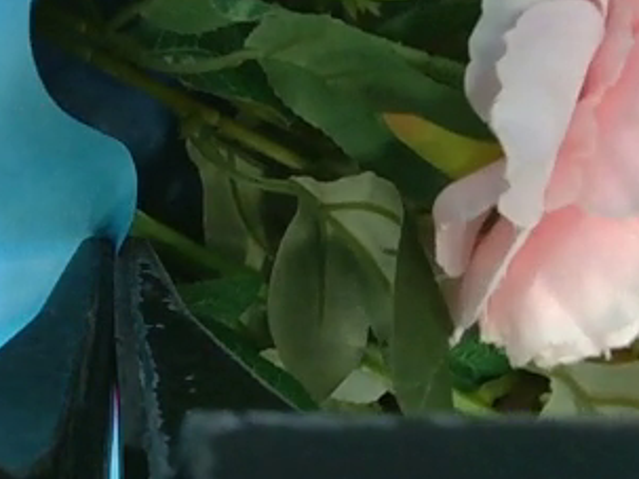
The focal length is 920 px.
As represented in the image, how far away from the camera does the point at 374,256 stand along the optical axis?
15.4 centimetres

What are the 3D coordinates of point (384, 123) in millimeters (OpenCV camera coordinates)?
(10, -18, 148)

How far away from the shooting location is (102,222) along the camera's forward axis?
13.9 cm

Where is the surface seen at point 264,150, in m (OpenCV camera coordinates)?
(-0.010, -0.016, 0.167)

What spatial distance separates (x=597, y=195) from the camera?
130 millimetres

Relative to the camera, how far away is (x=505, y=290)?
0.136 m

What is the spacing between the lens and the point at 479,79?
0.427ft

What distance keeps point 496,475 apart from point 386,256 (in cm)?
11.9

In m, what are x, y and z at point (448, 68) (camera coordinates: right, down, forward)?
(0.019, -0.027, 0.147)

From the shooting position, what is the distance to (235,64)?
15.9 centimetres

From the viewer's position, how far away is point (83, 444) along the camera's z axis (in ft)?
0.226

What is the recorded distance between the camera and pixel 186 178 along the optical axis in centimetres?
17.5

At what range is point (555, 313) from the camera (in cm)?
13.4
